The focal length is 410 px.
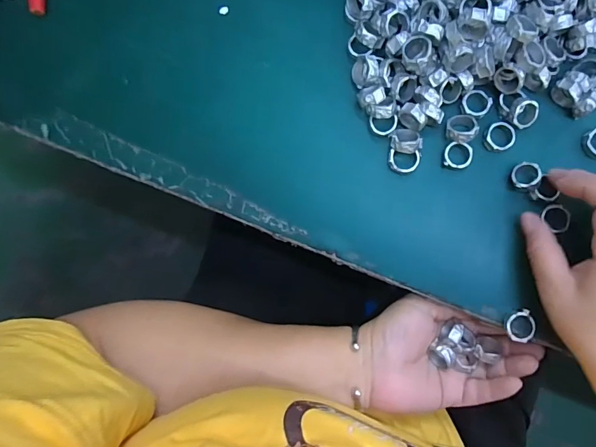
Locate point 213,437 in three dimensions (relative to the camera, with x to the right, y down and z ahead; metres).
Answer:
(-0.036, 0.098, 0.207)

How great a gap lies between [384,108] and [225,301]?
296 millimetres

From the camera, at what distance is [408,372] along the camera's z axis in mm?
292

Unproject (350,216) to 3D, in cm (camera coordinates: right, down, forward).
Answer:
(4.0, -0.5, 30.0)

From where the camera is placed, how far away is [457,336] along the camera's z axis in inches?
11.75

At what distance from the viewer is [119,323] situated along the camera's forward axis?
292 millimetres

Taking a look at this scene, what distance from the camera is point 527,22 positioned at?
0.825 feet

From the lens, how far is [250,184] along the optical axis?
31.0 centimetres

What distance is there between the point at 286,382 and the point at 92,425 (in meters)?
0.118

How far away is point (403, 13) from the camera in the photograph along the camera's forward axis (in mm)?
277

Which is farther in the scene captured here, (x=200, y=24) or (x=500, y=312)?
(x=200, y=24)

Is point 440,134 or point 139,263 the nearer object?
point 440,134

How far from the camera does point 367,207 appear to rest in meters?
0.298

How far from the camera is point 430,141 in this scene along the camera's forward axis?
0.289m

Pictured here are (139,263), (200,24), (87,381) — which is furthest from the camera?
(139,263)

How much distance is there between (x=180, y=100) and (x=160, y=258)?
3.014ft

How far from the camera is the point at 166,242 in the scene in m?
1.174

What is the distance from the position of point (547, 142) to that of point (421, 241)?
12.2cm

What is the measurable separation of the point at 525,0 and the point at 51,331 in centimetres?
36.6

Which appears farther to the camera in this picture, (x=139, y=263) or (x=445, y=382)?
(x=139, y=263)

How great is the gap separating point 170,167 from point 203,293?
7.80 inches

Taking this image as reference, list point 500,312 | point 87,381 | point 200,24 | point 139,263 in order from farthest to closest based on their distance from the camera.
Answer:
1. point 139,263
2. point 200,24
3. point 500,312
4. point 87,381

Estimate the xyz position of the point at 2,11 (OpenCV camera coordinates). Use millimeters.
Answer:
(-209, -155, 330)
